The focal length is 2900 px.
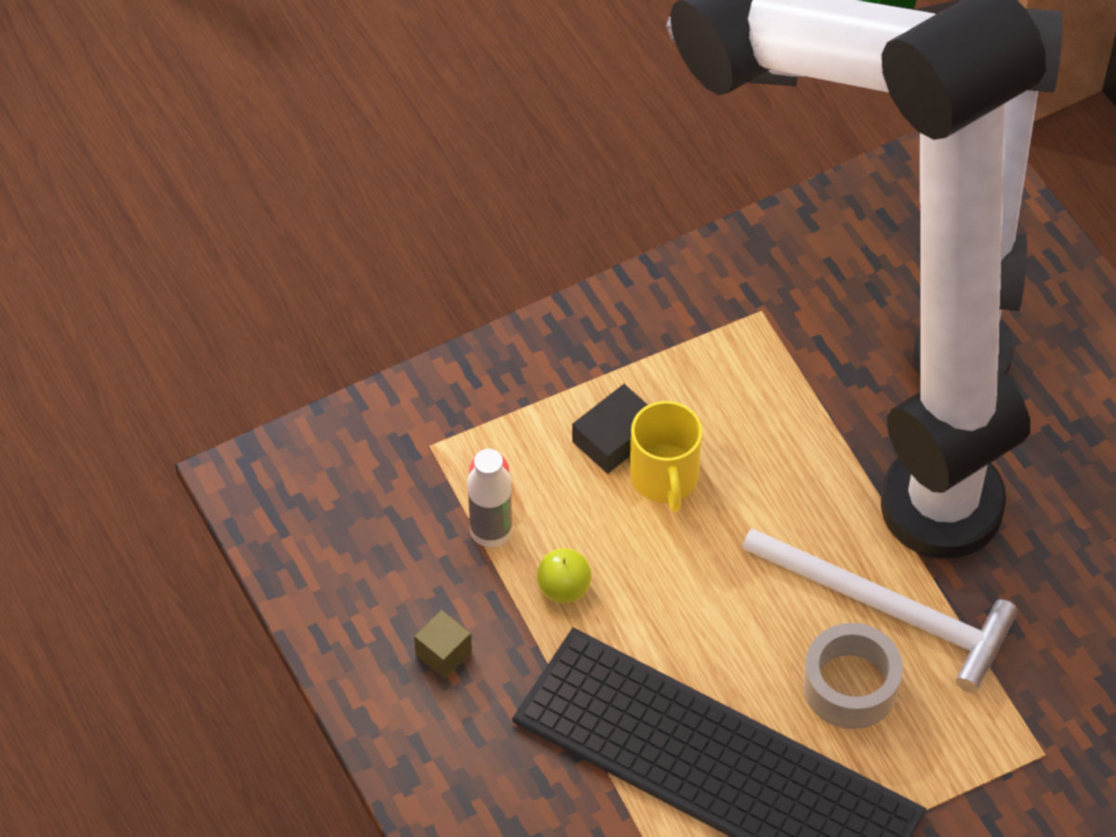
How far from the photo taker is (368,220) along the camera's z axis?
4419 mm

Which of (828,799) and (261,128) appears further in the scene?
(261,128)

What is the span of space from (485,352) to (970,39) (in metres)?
0.901

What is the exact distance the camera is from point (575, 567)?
3.188m

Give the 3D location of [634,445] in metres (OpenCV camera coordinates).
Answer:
(0.086, 0.030, 3.238)

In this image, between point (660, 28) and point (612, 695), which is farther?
point (660, 28)

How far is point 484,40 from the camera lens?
4.612 m

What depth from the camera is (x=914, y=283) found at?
346.5 centimetres

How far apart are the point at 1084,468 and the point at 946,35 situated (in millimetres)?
789

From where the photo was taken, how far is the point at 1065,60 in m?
4.419

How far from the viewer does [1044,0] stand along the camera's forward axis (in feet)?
13.960

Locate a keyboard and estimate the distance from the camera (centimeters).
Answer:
(701, 751), 311.1 centimeters

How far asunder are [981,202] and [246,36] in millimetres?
2040

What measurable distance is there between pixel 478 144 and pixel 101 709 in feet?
3.601

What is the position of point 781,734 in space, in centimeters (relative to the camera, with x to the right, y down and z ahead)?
(24.1, 34.0, 312.3)

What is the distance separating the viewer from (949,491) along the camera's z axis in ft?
10.454

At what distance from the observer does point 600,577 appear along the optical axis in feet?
10.644

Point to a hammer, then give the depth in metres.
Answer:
(898, 606), 3.195 metres

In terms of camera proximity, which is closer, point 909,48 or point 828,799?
point 909,48
